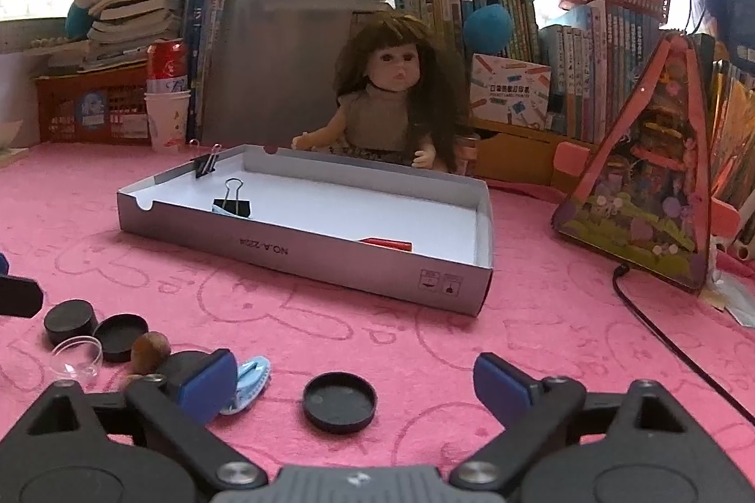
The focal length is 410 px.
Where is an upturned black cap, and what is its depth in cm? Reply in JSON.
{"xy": [340, 402], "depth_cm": 17.9}
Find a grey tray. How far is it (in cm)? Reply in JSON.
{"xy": [310, 241], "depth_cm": 26.7}
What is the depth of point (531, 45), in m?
0.54
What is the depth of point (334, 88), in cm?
52.9
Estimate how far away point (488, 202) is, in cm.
37.1
